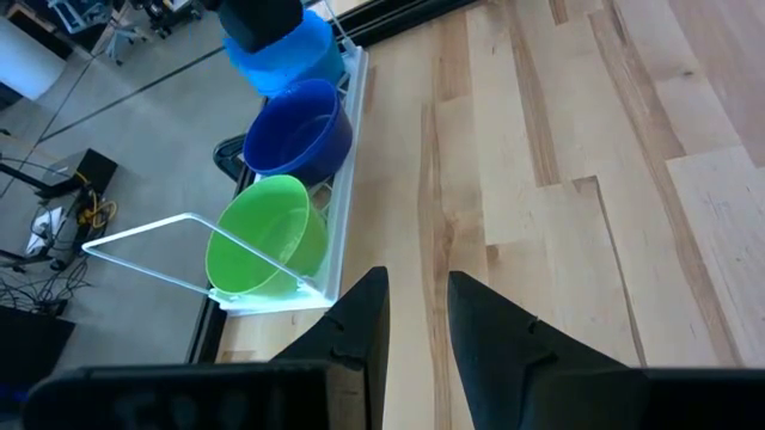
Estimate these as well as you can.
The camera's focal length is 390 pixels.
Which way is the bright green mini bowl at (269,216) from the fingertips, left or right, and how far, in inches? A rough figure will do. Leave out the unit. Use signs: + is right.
-5
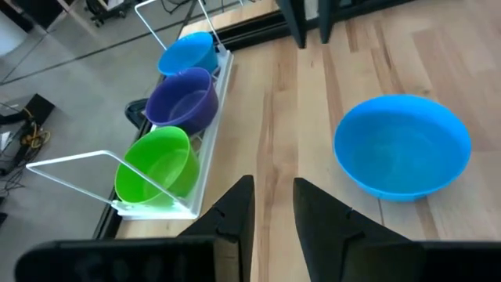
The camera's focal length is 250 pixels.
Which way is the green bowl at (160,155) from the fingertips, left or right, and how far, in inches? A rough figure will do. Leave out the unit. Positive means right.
-6
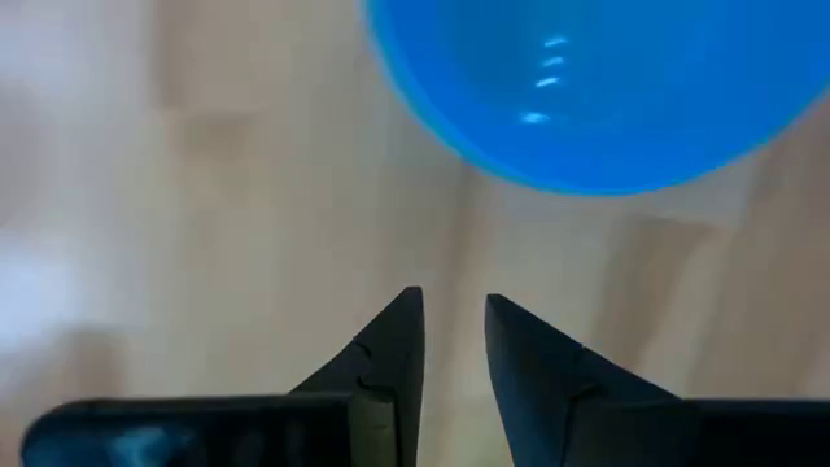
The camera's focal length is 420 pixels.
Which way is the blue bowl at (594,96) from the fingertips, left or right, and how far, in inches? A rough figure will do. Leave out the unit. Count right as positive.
2
